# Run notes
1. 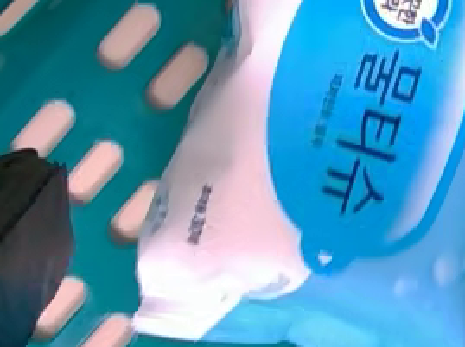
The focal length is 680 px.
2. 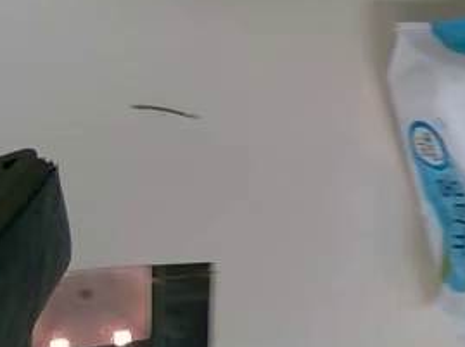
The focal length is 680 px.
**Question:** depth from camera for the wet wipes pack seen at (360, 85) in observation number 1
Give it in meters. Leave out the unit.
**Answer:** 0.145

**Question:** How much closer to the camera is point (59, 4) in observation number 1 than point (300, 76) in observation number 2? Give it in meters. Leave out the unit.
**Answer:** 0.073

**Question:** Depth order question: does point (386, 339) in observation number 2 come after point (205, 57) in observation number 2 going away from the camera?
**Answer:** Yes.

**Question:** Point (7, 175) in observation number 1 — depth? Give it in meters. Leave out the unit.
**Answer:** 0.113

